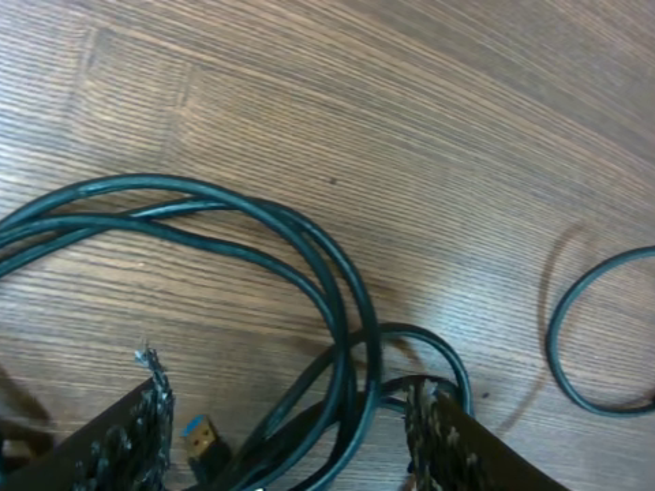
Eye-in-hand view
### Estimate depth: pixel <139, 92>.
Around 16.7 centimeters.

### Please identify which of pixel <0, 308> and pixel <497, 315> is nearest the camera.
Pixel <0, 308>.

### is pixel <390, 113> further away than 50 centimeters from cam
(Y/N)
N.

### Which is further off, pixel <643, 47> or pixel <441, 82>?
Pixel <643, 47>.

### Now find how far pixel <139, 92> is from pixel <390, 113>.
Around 11.4 centimeters.

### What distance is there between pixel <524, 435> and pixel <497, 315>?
Around 7.7 centimeters.

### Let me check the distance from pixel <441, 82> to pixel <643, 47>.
Around 16.2 centimeters.

